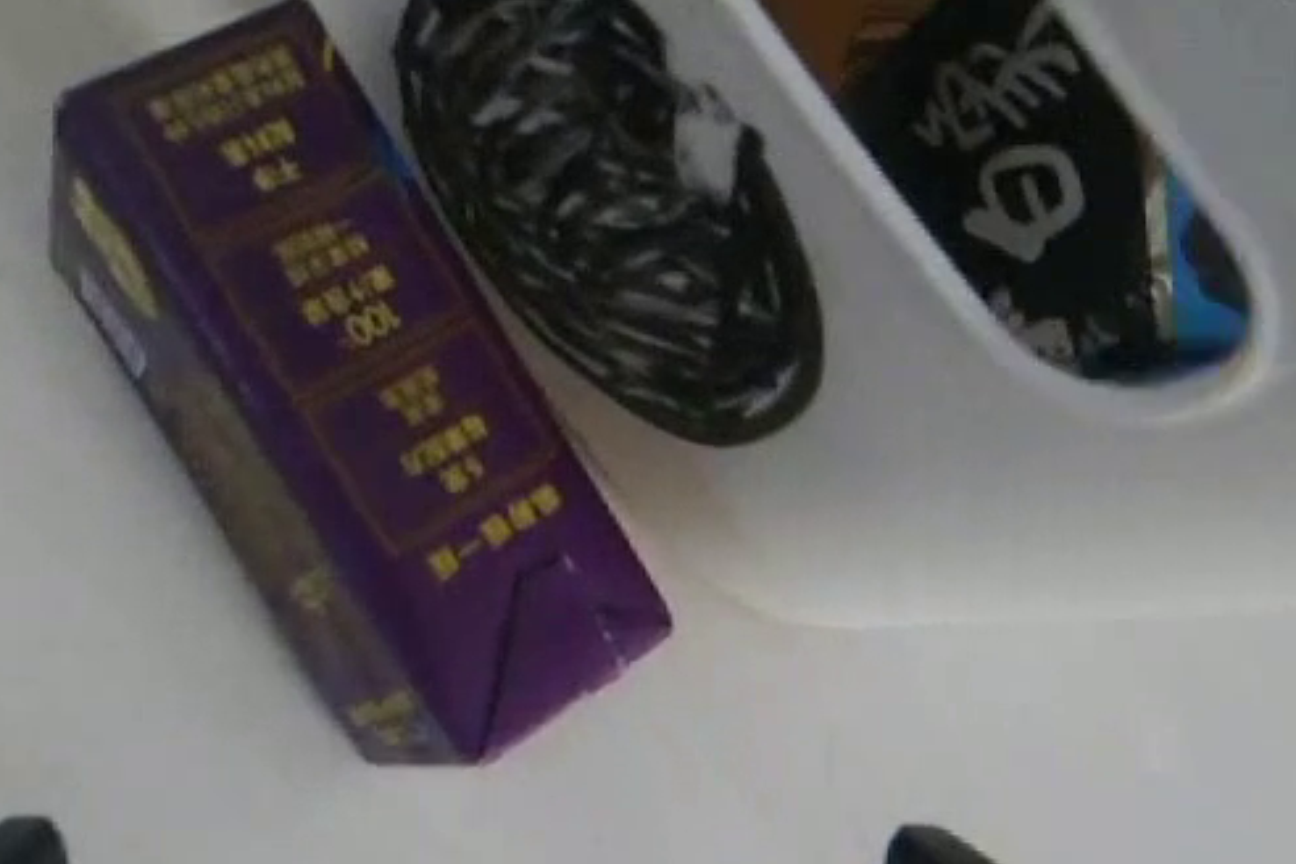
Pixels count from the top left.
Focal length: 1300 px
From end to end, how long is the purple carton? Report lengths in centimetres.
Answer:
8.8
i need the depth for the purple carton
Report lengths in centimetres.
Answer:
14.9
